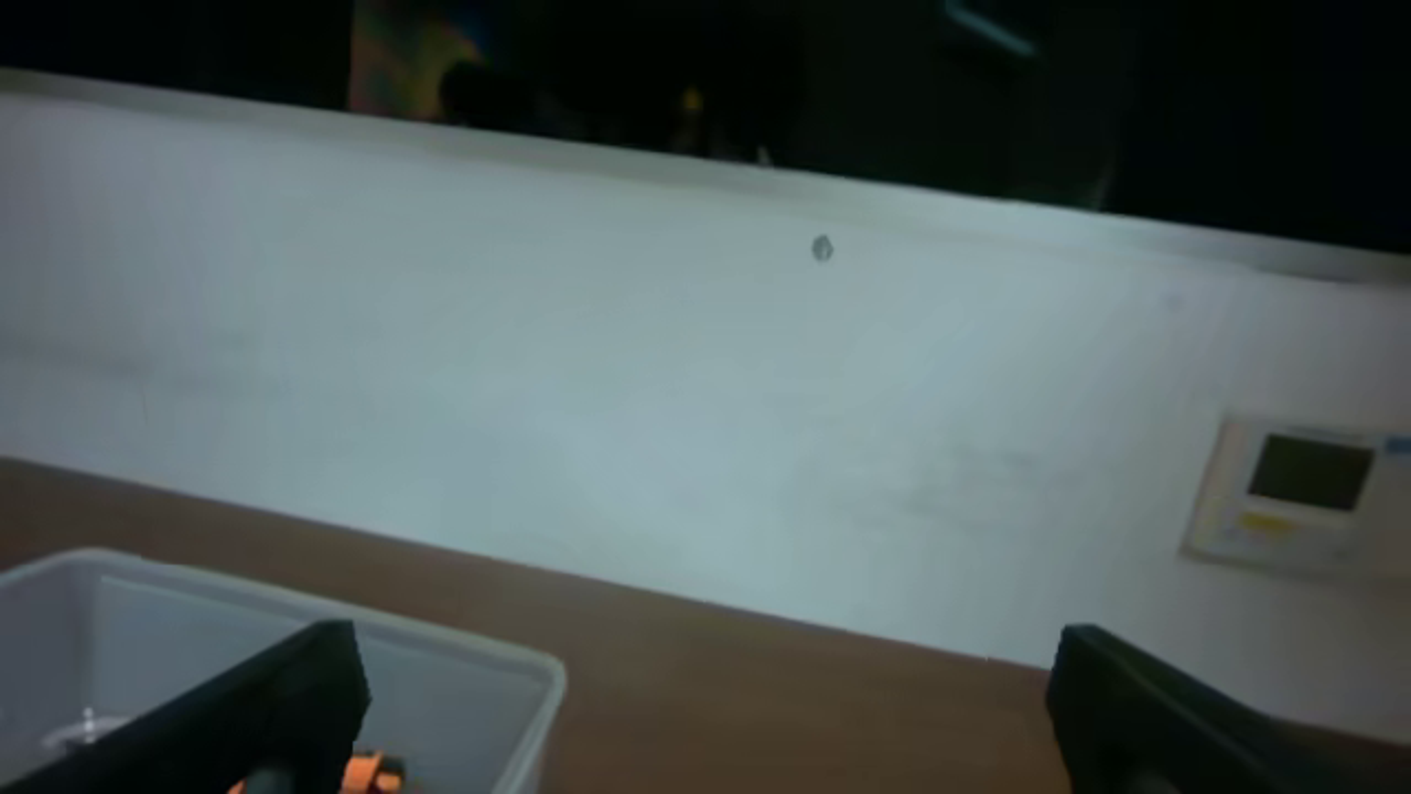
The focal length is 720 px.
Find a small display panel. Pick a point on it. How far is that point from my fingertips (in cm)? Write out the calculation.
Where the fingertips would meet: pixel (697, 657), depth ≈ 9.5 cm
Small display panel: pixel (1304, 490), depth ≈ 57.7 cm
Forward = object depth - fingertip depth = 57.7 - 9.5 = 48.2 cm
Right of the fingertips ≈ 49.4 cm
Down from the fingertips ≈ 4.4 cm
Distance = √(forward² + right² + down²) = √(48.2² + 49.4² + 4.4²) = 69.2 cm
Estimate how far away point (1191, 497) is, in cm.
59.9
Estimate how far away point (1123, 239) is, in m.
0.574
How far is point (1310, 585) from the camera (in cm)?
59.8
